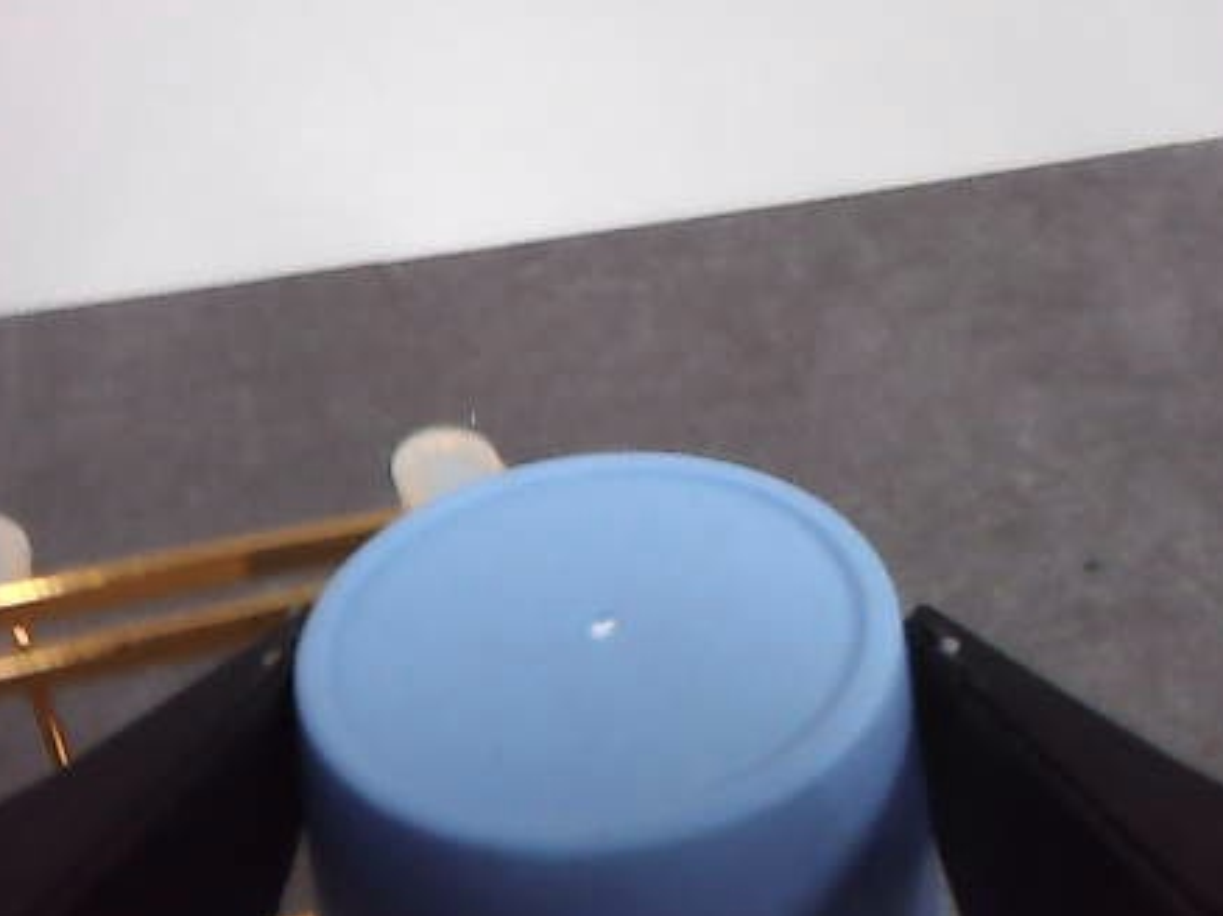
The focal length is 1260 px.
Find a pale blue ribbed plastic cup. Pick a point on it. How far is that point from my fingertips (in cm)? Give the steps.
Where the fingertips would meet: at (611, 654), depth ~ 13.3 cm
Pale blue ribbed plastic cup: at (621, 808), depth ~ 9.5 cm
Ahead = object depth - fingertip depth = 9.5 - 13.3 = -3.8 cm
Right of the fingertips ~ 0.1 cm
Down from the fingertips ~ 0.4 cm
Distance = sqrt(ahead**2 + right**2 + down**2) = sqrt((-3.8)**2 + 0.1**2 + 0.4**2) = 3.8 cm
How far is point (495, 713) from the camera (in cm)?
10.4
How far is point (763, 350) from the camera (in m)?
0.54
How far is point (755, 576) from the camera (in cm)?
11.5
